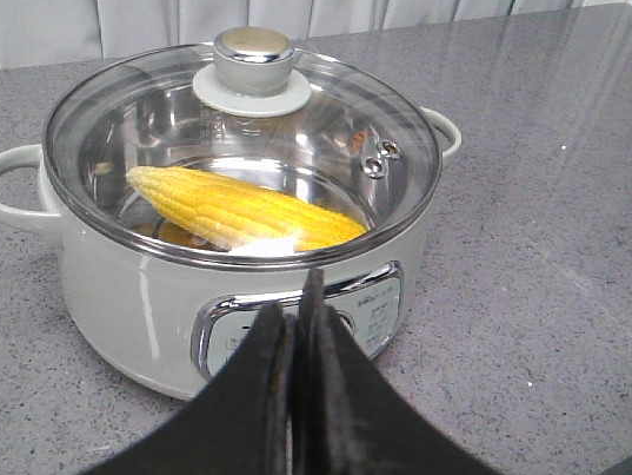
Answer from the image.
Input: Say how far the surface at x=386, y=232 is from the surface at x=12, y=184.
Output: 14.7 inches
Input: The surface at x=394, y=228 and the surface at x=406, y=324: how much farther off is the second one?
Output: 5.1 inches
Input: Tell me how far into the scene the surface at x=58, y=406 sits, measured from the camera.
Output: 14.0 inches
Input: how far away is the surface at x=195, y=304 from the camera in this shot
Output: 11.3 inches
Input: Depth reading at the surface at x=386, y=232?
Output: 11.8 inches
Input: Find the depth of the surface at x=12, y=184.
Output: 20.1 inches
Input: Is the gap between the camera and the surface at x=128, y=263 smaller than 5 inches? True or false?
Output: False
